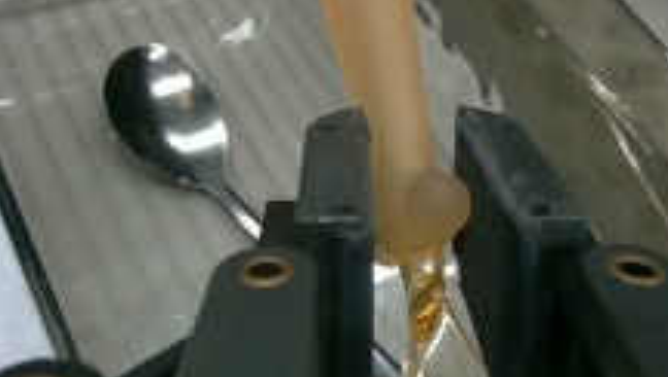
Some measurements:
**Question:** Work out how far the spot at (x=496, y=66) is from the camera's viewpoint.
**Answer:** Estimated at 22.0 cm.

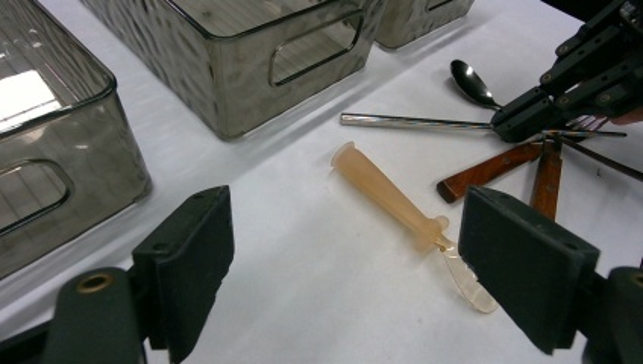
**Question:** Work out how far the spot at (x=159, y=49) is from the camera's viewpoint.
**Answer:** Estimated at 20.6 cm.

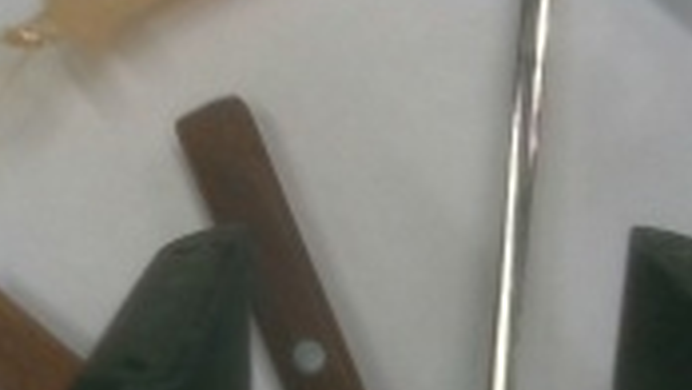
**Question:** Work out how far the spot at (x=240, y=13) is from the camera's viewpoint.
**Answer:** Estimated at 20.9 cm.

